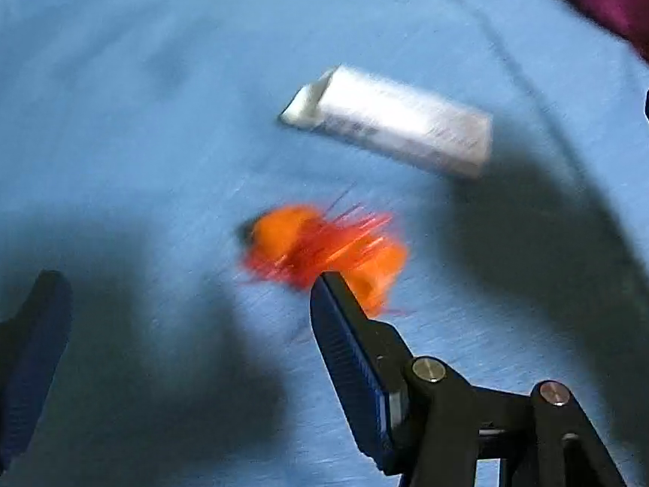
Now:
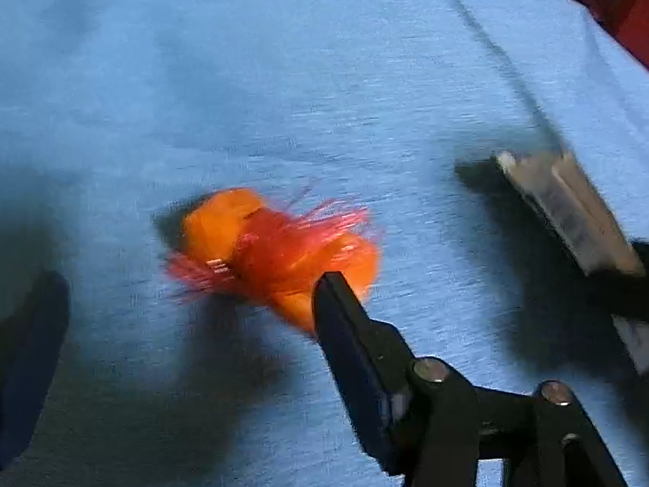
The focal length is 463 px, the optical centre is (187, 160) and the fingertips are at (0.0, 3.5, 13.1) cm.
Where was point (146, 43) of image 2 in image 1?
[229, 89]
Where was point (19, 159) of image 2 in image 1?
[123, 180]
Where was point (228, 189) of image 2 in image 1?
[295, 205]
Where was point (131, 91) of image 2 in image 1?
[217, 128]
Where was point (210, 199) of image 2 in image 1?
[278, 210]
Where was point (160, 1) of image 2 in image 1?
[242, 54]
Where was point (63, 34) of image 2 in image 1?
[160, 81]
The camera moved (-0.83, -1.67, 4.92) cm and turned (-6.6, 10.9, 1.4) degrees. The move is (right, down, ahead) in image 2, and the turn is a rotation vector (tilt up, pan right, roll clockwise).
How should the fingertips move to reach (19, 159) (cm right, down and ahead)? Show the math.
Same point in image 1: (123, 180)
Lens distortion: small
Corrected for the turn = (123, 180) rotated by (6.6, -10.9, -1.4) degrees = (29, 129)
Shift in y = 129 - 159 = -30 px
Pixels from centre = 129 - 160 = -31 px
Depth = (focal length * move down - pixels from centre * move ahead) / shift = (463 * (-1.67) - (-31) * 4.92) / (-30) = (-773.21 - (-152.52)) / (-30) = -620.69 / (-30) = 20.7 cm
Right of the camera ~ -7.9 cm
Down from the camera ~ 0.0 cm
Offset = (right, down, depth) - fingertips = (-7.9, 0.0, 20.7) - (0.0, 3.5, 13.1) = (-7.9, -3.5, 7.6) cm
Between the fingers? no
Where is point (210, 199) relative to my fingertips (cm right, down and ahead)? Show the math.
Same point in image 1: (278, 210)
Lens distortion: small
Corrected for the turn = (278, 210) rotated by (6.6, -10.9, -1.4) degrees = (189, 155)
Shift in y = 155 - 199 = -44 px
Pixels from centre = 155 - 160 = -5 px
Depth = (focal length * move down - pixels from centre * move ahead) / shift = (463 * (-1.67) - (-5) * 4.92) / (-44) = (-773.21 - (-24.6)) / (-44) = -748.61 / (-44) = 17.0 cm
Right of the camera = (x - centre x) * depth / focal length = (210 - 187) * 17.0 / 463 = 0.8 cm
Down from the camera = (y - centre y) * depth / focal length = (199 - 160) * 17.0 / 463 = 1.4 cm
Offset = (right, down, depth) - fingertips = (0.8, 1.4, 17.0) - (0.0, 3.5, 13.1) = (0.8, -2.1, 3.9) cm
Between the fingers? no
